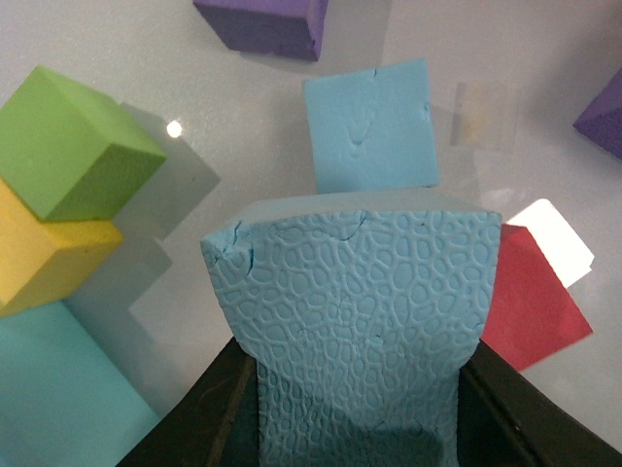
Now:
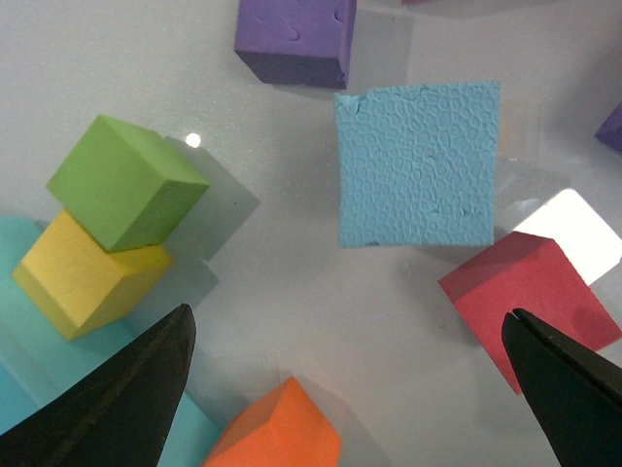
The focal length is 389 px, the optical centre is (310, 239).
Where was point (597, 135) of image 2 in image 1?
[575, 125]
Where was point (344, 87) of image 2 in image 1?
[316, 58]
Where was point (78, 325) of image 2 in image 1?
[4, 302]
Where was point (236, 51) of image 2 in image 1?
[196, 4]
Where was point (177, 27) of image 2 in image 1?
out of view
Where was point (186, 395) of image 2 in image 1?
[130, 386]
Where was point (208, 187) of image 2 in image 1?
[165, 159]
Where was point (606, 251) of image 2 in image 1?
[578, 246]
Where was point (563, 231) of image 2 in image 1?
[536, 223]
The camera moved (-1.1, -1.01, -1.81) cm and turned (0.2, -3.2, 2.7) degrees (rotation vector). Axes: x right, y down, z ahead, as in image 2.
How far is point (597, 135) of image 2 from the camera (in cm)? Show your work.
In image 1: (575, 125)
Lens distortion: small
Without the rotation = (575, 125) rotated by (-0.2, 3.2, -2.7) degrees = (602, 108)
Disparity in y = 108 − 135 = -27 px
Pixels from centre = 108 − 239 = -131 px
Depth = (focal length × move down − pixels from centre × move ahead) / disparity = (389 × (-1.01) − (-131) × (-1.81)) / (-27) = (-392.89 − 237.11) / (-27) = -630 / (-27) = 23.3 cm
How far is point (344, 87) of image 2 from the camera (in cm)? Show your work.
In image 1: (316, 58)
Lens distortion: small
Without the rotation = (316, 58) rotated by (-0.2, 3.2, -2.7) degrees = (329, 59)
Disparity in y = 59 − 87 = -28 px
Pixels from centre = 59 − 239 = -180 px
Depth = (focal length × move down − pixels from centre × move ahead) / disparity = (389 × (-1.01) − (-180) × (-1.81)) / (-28) = (-392.89 − 325.8) / (-28) = -718.69 / (-28) = 25.7 cm
